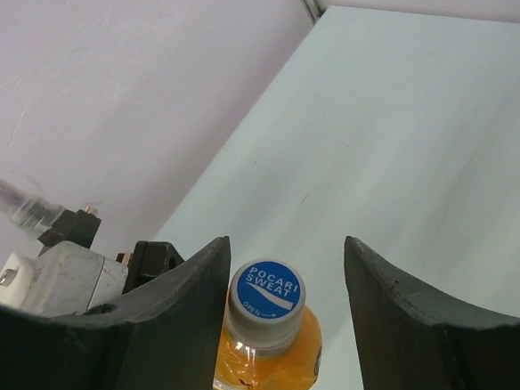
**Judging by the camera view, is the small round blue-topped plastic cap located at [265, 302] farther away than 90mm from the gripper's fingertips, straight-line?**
no

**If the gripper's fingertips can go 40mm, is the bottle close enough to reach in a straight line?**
no

